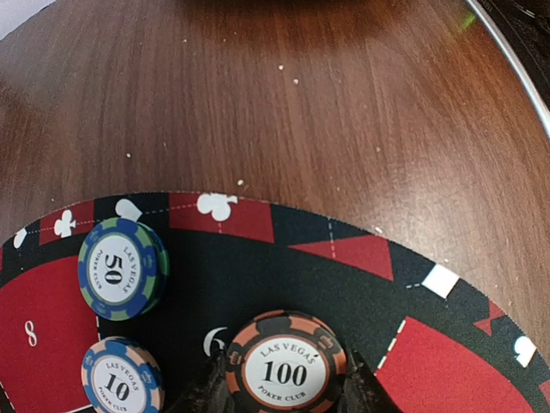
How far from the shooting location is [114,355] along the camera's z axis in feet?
0.301

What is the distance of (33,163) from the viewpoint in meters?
0.132

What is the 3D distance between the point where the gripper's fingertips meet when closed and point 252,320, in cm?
2.1

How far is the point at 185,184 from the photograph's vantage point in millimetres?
118

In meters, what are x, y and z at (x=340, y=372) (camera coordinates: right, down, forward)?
(0.019, 0.051, 0.084)

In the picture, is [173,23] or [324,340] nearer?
[324,340]

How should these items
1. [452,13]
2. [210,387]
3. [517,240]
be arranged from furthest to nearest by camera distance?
[452,13] > [517,240] > [210,387]

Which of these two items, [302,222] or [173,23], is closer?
[302,222]

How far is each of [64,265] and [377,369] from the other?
147mm

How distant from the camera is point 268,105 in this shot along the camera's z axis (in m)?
0.124

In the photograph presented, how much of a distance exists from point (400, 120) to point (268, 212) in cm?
7.1

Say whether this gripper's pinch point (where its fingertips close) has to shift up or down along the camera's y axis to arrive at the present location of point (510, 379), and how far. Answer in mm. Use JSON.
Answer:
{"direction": "down", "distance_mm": 19}

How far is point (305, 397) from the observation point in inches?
3.27

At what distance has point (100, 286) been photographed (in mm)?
95

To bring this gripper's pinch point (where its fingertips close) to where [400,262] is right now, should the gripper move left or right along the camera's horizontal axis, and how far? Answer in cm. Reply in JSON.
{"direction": "right", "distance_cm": 4.3}

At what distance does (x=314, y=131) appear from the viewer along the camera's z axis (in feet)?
0.391

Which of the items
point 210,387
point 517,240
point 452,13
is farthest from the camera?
point 452,13

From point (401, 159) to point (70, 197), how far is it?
0.529ft

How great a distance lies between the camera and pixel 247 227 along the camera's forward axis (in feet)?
0.359

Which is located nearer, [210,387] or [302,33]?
[210,387]

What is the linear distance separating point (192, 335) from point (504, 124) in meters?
0.175

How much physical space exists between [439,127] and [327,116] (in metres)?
0.053

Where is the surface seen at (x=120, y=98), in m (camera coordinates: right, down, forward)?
(-0.090, -0.064, 0.134)

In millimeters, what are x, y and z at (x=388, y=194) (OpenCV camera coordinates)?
(42, -8, 110)

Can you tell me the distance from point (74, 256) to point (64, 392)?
7.2 centimetres

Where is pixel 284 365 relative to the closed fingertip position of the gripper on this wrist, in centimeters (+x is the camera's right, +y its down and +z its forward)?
(-0.1, -0.4, -0.8)

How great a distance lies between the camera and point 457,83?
0.395 ft
